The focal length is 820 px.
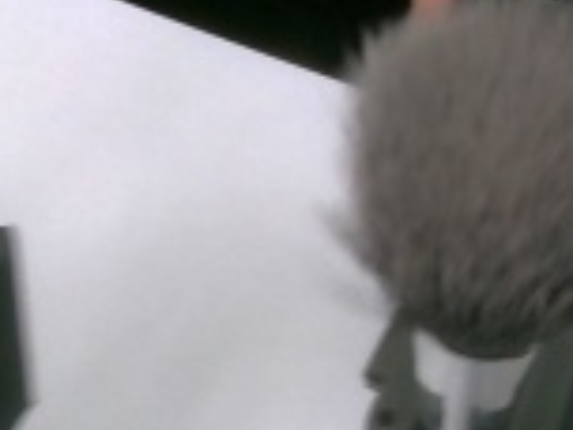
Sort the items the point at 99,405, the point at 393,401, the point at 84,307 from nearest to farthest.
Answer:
the point at 393,401
the point at 99,405
the point at 84,307

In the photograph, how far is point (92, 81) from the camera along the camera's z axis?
46.2 centimetres

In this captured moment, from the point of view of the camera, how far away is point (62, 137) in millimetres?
413

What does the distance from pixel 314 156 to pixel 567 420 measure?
321 mm

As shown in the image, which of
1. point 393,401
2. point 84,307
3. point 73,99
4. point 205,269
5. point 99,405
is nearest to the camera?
point 393,401

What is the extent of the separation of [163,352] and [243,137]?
0.162 meters

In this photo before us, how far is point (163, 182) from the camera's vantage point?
401 millimetres

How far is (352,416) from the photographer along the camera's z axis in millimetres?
310

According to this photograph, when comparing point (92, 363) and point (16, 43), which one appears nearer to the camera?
point (92, 363)

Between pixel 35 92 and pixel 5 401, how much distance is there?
1.240ft

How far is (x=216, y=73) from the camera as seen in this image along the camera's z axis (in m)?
0.496

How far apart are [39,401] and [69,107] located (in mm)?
196

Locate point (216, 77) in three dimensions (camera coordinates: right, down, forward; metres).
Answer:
(-0.042, -0.083, 0.491)

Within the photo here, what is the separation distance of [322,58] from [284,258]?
30.01 inches

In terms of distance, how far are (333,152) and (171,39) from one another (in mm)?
143

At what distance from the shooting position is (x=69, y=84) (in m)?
0.455

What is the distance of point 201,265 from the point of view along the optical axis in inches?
14.16

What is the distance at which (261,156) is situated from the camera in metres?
0.435

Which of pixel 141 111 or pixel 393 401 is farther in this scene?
pixel 141 111

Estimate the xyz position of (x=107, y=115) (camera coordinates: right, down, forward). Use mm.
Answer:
(-96, -54, 438)

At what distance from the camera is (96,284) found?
33.8cm

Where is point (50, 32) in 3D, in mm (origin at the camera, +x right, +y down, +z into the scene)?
(-144, -112, 496)
